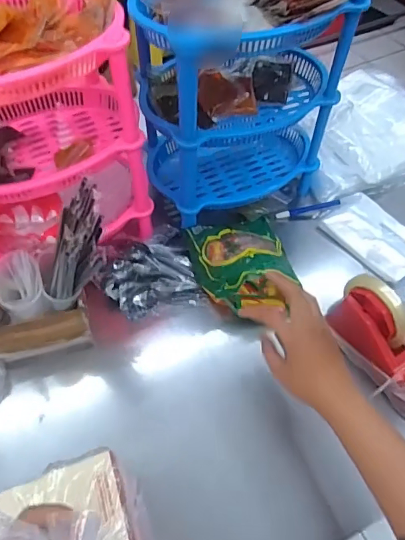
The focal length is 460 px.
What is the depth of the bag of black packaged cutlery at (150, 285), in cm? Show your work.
Opposite edges: (94, 279), (195, 280)
True span ≈ 15.0 cm
Apparent span = √((195 − 94)² + (280 − 279)²) = 101 px
Distance from the camera = focal length × true span ÷ apparent span = 460 × 15.0 ÷ 101 = 68.3 cm
